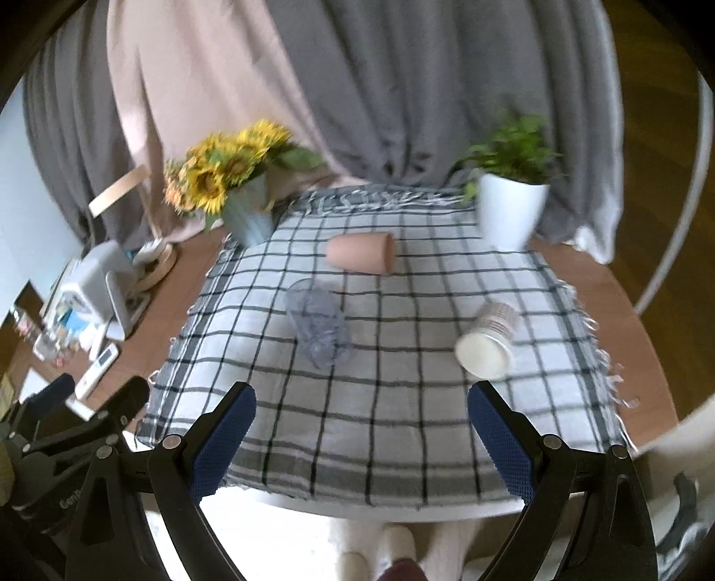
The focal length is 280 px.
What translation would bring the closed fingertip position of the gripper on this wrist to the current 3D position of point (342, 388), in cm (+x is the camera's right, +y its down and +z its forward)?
(-2.5, 6.5, 20.8)

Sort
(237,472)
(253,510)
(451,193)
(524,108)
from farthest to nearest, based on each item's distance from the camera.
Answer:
1. (253,510)
2. (451,193)
3. (524,108)
4. (237,472)

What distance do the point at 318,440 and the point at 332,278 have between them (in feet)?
0.921

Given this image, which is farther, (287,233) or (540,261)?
(287,233)

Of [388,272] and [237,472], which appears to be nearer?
[237,472]

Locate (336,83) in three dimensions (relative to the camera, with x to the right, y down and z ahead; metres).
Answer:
(-0.051, -0.450, 0.418)

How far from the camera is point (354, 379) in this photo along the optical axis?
13.58 inches

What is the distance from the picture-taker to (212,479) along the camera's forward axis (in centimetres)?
6.7

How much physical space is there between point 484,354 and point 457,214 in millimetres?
404

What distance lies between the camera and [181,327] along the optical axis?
0.450 metres

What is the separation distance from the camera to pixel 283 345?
394 mm

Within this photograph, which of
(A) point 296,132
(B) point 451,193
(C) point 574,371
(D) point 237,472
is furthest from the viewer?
(B) point 451,193

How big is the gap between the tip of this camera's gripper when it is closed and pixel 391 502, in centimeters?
20.4

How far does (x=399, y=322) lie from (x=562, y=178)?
45.5cm

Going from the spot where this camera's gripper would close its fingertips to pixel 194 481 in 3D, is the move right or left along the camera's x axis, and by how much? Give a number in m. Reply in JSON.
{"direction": "left", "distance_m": 0.049}

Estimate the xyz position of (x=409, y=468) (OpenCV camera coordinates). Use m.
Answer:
(0.052, 0.174, 0.258)

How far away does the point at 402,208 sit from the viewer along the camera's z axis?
0.618 m

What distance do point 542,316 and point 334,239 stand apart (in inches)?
14.61

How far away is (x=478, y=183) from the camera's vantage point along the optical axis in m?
0.433

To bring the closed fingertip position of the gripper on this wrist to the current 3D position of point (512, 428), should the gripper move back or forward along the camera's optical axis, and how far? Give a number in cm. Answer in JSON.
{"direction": "back", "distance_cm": 5.7}

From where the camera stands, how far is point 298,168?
1.713 feet

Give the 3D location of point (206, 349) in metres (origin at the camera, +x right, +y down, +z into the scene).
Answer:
(-0.256, 0.069, 0.401)

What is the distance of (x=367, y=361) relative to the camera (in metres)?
0.360

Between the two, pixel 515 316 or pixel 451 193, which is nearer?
pixel 515 316

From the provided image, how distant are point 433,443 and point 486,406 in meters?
0.220

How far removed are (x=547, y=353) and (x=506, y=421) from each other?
332 mm

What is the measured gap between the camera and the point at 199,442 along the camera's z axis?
0.068 meters
